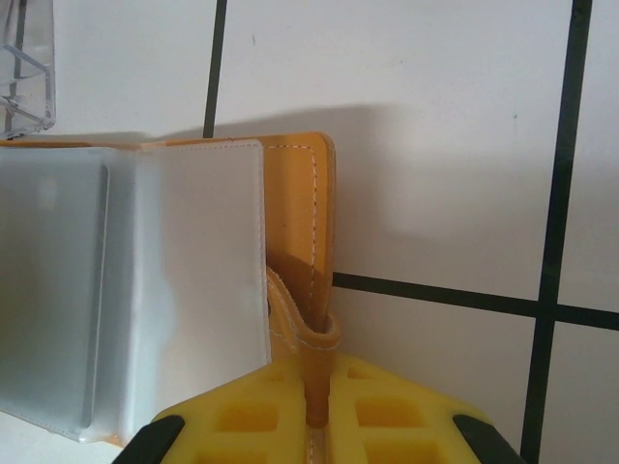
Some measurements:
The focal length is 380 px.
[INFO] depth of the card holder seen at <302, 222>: 9.2 cm.
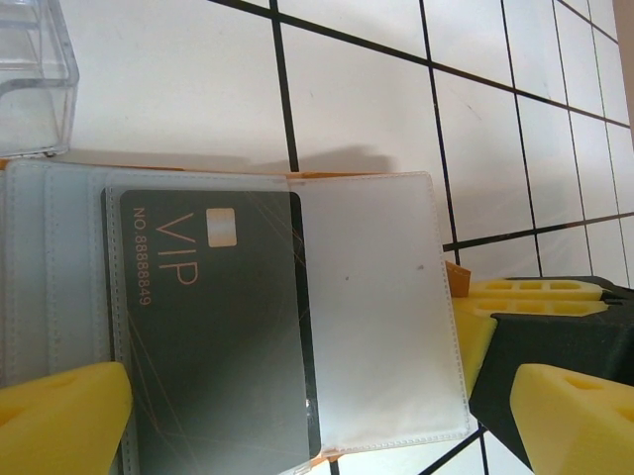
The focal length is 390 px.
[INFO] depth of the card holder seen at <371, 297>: 13.3 cm.
